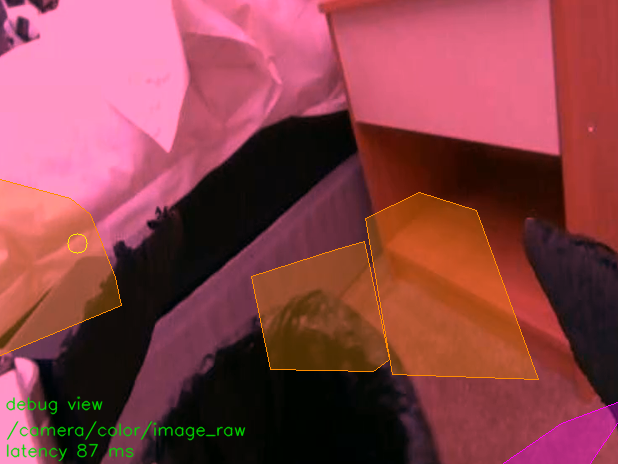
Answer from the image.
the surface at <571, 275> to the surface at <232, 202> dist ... 0.66 m
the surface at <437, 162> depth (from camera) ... 0.85 m
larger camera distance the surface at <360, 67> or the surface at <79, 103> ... The surface at <360, 67>
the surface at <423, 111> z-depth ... 0.58 m
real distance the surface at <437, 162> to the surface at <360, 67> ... 0.28 m
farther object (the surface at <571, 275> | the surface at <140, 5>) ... The surface at <140, 5>
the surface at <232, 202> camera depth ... 0.72 m
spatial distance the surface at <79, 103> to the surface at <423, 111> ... 0.47 m
